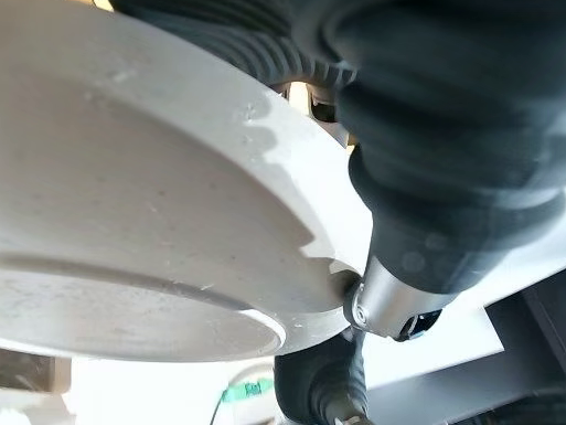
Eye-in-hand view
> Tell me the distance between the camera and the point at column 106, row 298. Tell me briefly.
The point at column 106, row 298 sits about 8.9 cm away.
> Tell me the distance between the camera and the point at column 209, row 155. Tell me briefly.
The point at column 209, row 155 sits about 6.3 cm away.
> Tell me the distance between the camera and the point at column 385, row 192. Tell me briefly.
The point at column 385, row 192 sits about 6.7 cm away.
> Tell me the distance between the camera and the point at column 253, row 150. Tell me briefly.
The point at column 253, row 150 sits about 6.8 cm away.
